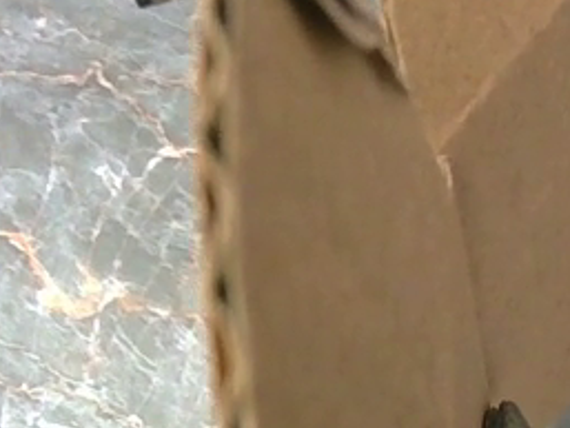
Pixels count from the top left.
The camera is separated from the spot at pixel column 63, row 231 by 357 mm.
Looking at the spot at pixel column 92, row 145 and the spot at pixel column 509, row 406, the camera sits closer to the spot at pixel column 509, row 406.
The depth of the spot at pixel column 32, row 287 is 357 mm.
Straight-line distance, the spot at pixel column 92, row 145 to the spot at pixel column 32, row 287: 54 mm.
